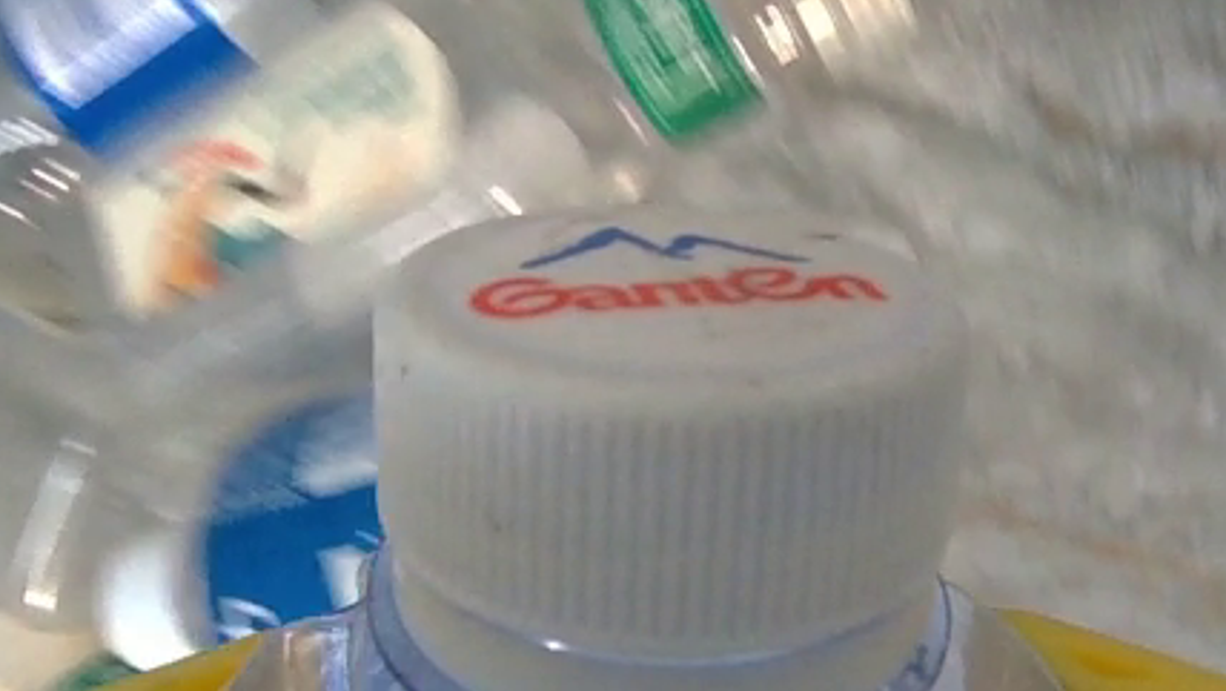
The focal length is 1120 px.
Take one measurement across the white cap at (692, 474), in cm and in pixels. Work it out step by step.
Real span ≈ 3.8 cm
Edges: (382, 474), (952, 474)
Span in pixels = 952 - 382 = 570 px
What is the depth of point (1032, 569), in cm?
19.9
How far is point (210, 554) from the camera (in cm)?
19.4
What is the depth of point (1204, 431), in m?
0.190
